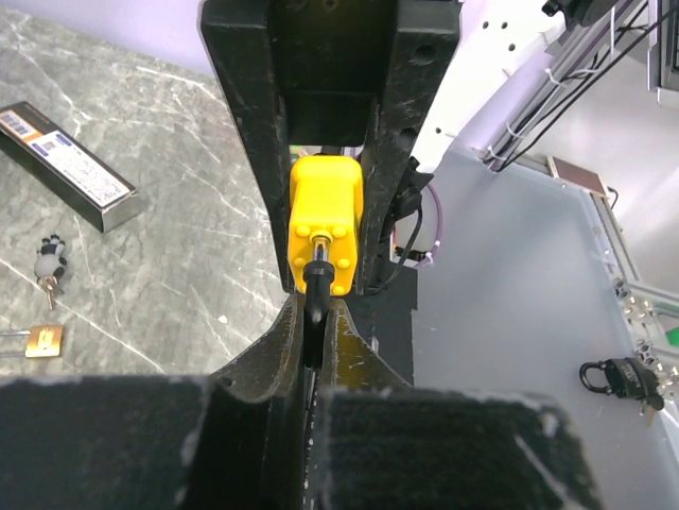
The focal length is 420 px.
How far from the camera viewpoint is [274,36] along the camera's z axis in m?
0.135

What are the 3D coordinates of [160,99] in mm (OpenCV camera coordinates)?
(-267, -238, 620)

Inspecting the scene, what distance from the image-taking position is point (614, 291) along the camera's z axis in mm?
706

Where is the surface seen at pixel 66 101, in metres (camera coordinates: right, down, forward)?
(-0.371, -0.213, 0.560)

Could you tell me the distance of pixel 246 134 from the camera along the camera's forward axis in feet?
0.505

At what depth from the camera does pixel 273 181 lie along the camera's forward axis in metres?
0.166

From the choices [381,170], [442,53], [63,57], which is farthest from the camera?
[63,57]

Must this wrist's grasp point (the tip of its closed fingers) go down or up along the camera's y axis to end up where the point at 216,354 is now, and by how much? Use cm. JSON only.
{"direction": "down", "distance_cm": 8.3}

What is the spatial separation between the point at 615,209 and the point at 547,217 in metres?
0.392

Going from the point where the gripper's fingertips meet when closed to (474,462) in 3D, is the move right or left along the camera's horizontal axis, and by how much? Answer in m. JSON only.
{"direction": "right", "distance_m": 0.016}

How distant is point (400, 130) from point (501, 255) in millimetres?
557

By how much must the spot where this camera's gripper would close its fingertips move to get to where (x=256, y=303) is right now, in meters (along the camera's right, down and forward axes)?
(-0.089, 0.035, 0.331)

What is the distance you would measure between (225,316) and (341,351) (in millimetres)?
388

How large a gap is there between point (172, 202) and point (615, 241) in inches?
31.24

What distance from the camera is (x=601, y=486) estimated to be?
18.83 inches

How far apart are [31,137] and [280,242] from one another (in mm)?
443

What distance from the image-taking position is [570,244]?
0.738 meters

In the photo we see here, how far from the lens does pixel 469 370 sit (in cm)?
51.6

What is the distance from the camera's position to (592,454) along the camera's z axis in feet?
1.658

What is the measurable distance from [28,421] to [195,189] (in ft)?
1.797

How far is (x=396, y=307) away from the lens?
21.02 inches

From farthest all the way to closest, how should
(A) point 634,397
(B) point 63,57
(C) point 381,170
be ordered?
(B) point 63,57, (A) point 634,397, (C) point 381,170

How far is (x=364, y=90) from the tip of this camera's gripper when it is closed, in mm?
90

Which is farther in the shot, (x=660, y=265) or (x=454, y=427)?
(x=660, y=265)

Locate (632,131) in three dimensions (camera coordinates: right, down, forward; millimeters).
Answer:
(613, -263, 854)

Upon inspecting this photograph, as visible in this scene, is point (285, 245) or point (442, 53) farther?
point (285, 245)

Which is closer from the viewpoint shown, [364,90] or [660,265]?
[364,90]
